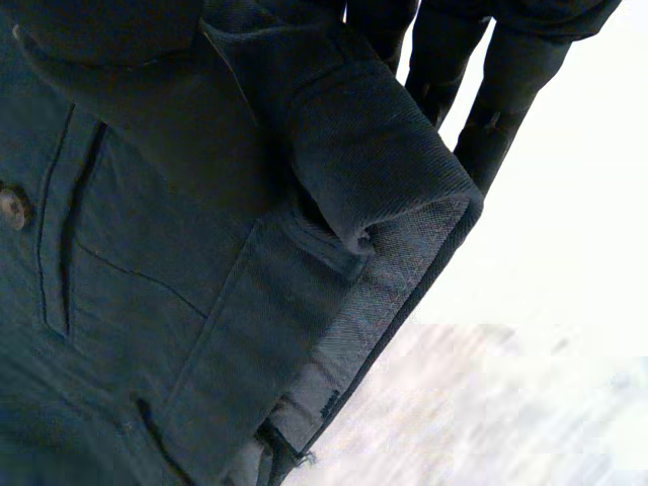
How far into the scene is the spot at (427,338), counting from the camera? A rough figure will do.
~51 cm
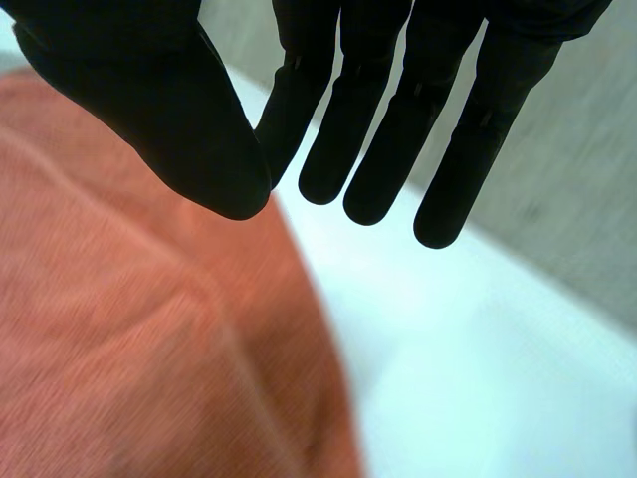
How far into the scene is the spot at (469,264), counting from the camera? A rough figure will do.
~51 cm
